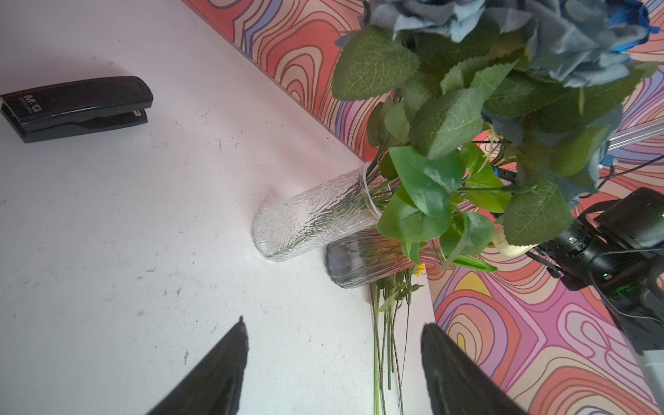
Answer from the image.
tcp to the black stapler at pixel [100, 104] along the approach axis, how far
Roughly 17.1 cm
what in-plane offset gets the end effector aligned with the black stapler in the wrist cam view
Left 21.8 cm, up 6.8 cm
